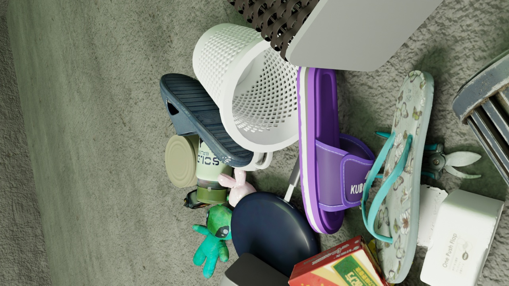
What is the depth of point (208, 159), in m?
0.735
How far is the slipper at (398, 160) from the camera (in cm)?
47.2
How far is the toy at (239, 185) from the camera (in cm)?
74.4
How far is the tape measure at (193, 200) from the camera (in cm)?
84.6
